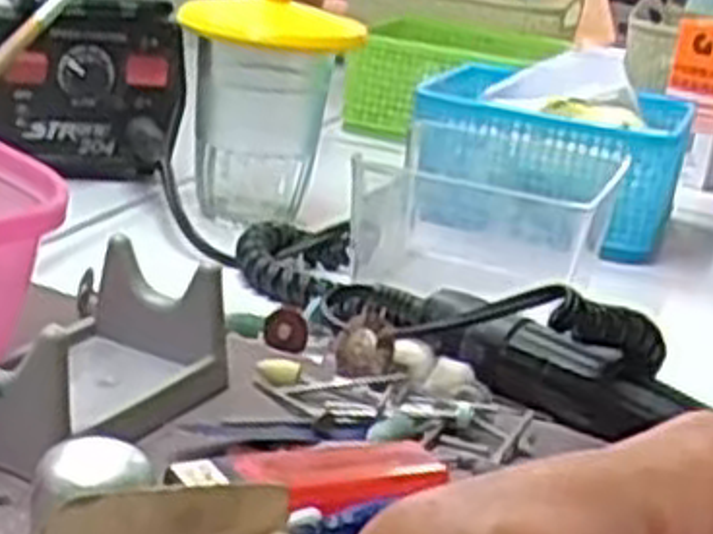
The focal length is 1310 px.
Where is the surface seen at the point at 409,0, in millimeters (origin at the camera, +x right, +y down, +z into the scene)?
(39, -196, 971)

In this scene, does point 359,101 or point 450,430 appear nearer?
point 450,430

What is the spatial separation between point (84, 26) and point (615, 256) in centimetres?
27.6

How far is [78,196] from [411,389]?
10.90 inches

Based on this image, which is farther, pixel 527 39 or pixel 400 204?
pixel 527 39

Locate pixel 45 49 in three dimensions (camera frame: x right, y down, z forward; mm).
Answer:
(-148, -104, 616)

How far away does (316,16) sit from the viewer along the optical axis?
0.607 metres

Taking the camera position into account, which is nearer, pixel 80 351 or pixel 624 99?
pixel 80 351

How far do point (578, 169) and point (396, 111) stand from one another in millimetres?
239

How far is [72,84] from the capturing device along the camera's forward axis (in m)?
0.628

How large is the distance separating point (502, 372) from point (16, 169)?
0.581 feet

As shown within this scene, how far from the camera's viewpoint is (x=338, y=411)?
41.7 centimetres

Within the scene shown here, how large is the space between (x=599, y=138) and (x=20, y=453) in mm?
362

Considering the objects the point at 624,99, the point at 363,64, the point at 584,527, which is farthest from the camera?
the point at 363,64

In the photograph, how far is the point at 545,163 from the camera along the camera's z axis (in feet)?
2.030

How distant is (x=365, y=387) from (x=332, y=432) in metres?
0.031

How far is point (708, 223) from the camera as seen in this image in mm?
767

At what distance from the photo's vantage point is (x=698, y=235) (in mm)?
743

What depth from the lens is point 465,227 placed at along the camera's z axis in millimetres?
613

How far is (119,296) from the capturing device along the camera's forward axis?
434mm

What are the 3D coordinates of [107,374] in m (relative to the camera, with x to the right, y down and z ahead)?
(-0.080, 0.035, 0.416)

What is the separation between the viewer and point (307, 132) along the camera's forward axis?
0.623 m

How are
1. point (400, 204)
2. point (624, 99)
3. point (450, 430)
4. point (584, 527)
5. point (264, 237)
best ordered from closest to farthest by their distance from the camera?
point (584, 527), point (450, 430), point (264, 237), point (400, 204), point (624, 99)
